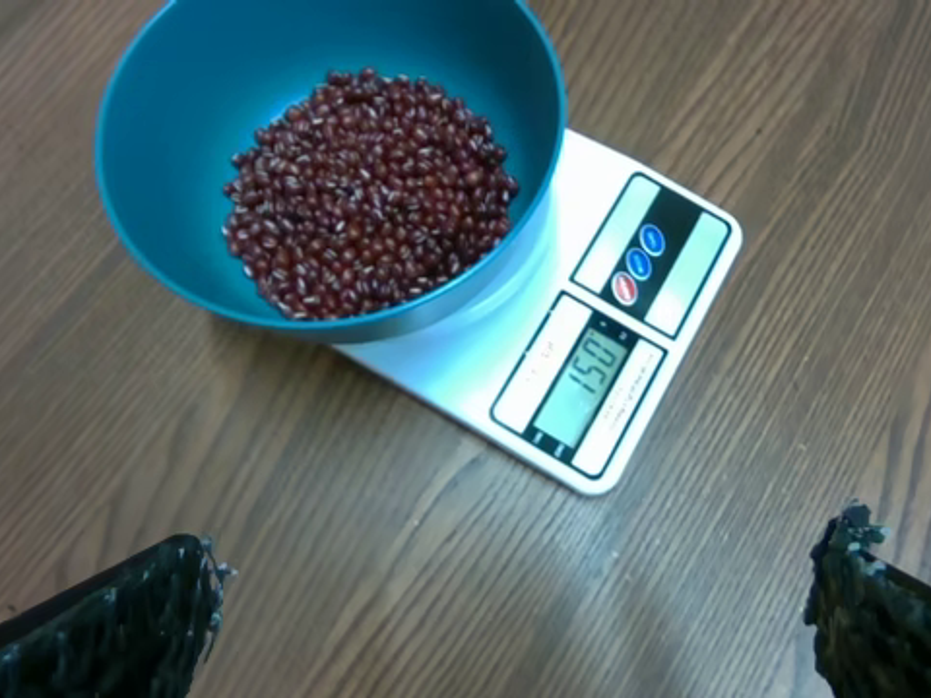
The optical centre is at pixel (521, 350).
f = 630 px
1. Find the display in the camera frame (x right, y forward, z up) and report its coordinates in centimetres.
(2.8, 27.7, -1.3)
